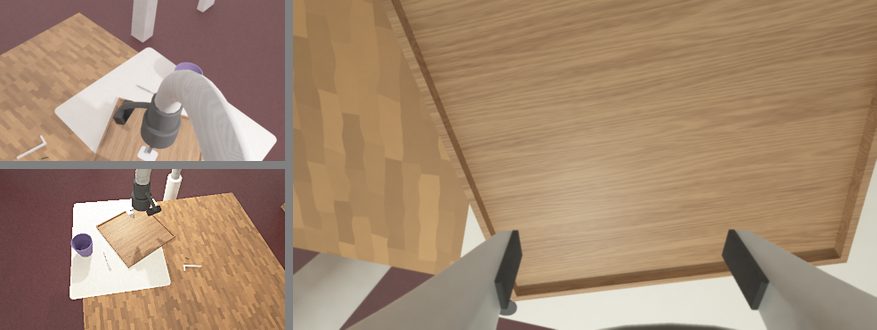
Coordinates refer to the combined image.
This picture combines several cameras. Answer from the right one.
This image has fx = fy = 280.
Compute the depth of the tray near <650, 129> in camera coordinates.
19.9 cm.
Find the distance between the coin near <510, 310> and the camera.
28.7 cm.
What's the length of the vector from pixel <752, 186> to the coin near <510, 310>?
25.2 cm.
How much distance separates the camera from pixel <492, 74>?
18.4 cm.
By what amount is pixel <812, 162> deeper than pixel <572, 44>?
3.2 cm.
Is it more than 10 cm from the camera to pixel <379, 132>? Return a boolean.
True
